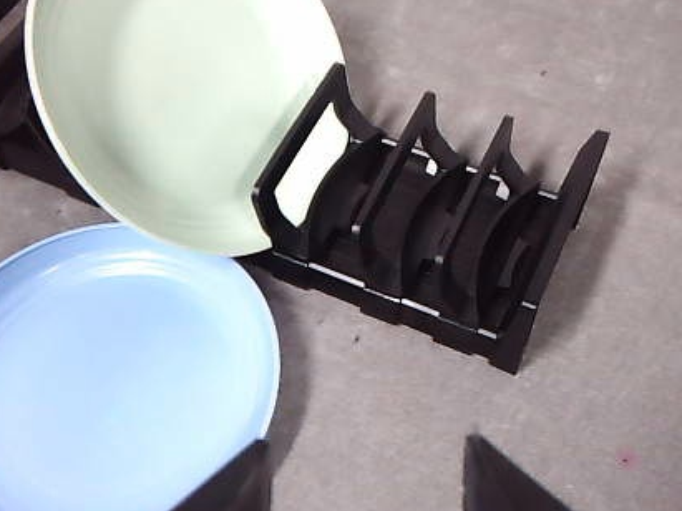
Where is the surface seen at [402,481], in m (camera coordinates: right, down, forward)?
(0.032, 0.120, 0.389)

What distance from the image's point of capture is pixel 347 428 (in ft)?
1.334

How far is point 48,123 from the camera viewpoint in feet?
1.197

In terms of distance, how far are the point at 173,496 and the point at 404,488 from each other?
0.392 ft

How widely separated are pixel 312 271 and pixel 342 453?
0.105m

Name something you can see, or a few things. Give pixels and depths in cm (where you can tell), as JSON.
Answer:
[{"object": "blue plate", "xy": [92, 392], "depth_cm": 42.0}, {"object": "rack", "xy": [467, 238]}]

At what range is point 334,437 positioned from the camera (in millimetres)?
405

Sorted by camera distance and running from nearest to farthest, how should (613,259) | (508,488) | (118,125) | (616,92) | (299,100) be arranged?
(508,488), (118,125), (613,259), (299,100), (616,92)

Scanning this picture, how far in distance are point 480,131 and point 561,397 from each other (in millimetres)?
192

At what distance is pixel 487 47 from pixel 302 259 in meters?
0.230

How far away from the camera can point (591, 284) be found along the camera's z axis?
44.1 cm

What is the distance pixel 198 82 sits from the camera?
454mm

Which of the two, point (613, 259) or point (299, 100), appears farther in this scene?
point (299, 100)

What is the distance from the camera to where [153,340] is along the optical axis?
1.425 ft

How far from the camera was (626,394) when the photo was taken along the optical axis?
0.404m

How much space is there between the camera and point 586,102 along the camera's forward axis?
0.513 m

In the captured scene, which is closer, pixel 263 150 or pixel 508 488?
pixel 508 488

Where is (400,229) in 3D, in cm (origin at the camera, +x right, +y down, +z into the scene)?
(3.5, -1.5, 44.0)
